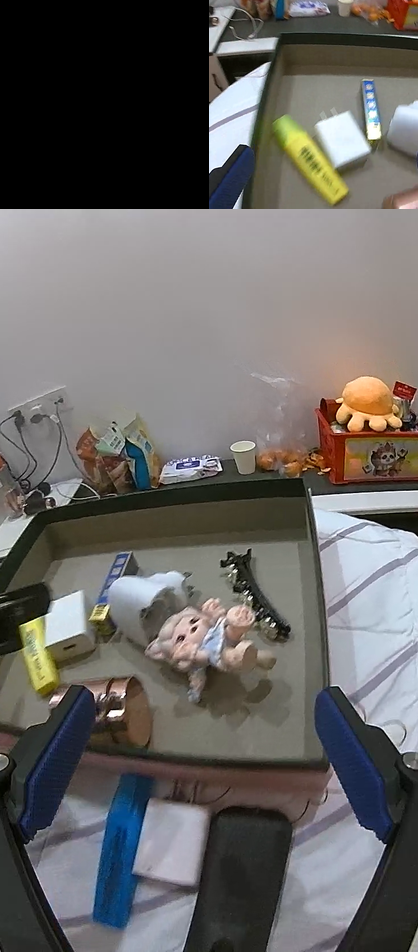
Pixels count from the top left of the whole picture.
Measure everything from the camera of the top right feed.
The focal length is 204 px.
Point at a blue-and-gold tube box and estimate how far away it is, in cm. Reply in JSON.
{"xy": [371, 114], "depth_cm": 21.5}
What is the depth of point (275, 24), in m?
0.906
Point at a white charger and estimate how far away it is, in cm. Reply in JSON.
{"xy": [342, 139], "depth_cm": 19.4}
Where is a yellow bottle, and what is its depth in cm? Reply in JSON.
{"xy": [309, 159], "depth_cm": 18.6}
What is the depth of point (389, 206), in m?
0.150
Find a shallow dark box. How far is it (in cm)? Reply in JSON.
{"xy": [373, 39], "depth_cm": 25.6}
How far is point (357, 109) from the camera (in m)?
0.245
